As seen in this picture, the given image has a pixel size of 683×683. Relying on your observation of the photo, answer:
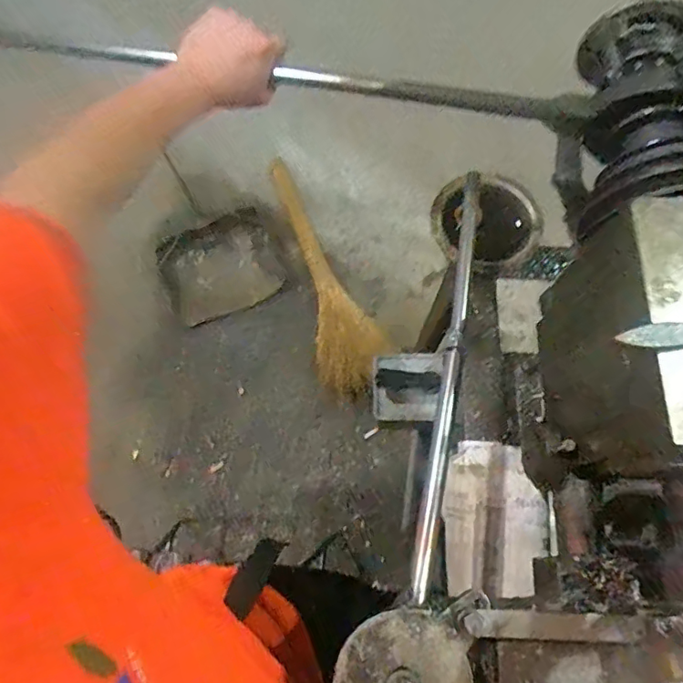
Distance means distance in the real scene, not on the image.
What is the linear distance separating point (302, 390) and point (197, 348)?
300 mm

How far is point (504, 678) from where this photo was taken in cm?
39.2

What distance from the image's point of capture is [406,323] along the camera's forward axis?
155.6cm

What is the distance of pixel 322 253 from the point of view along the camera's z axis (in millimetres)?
1456

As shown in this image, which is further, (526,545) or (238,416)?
(238,416)

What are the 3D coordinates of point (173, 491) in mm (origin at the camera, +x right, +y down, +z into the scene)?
(-399, 355, 1275)

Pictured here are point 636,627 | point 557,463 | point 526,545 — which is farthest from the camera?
point 526,545

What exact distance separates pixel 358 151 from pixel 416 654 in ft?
4.435

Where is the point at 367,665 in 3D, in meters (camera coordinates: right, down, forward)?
(0.019, 0.236, 0.389)

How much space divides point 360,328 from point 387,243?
0.371 m

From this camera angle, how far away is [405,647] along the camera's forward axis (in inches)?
15.46

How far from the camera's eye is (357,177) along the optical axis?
1.551 meters

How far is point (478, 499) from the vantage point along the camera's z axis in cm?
58.7

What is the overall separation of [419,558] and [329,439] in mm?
932

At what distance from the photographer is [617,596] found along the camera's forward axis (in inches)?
16.49

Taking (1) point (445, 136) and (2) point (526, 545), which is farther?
(1) point (445, 136)

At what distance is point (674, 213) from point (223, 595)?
1.628ft

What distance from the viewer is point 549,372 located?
1.948ft

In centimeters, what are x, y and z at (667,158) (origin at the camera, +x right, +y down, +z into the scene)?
(25.7, -14.4, 39.9)

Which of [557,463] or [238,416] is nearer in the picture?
[557,463]

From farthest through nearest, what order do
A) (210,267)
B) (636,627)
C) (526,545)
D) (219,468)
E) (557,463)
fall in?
1. (210,267)
2. (219,468)
3. (526,545)
4. (557,463)
5. (636,627)

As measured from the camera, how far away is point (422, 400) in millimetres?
682

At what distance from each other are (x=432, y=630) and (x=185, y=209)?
1238 mm
